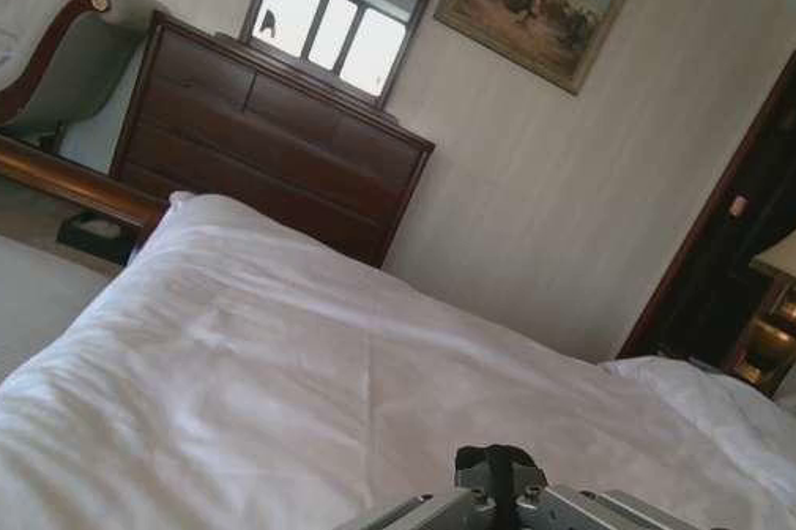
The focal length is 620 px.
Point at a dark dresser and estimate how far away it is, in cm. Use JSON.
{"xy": [229, 122], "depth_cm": 243.4}
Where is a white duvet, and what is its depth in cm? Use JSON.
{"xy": [257, 387], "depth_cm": 63.3}
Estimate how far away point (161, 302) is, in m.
0.729
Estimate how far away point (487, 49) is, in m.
2.946
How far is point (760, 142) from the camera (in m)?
3.211
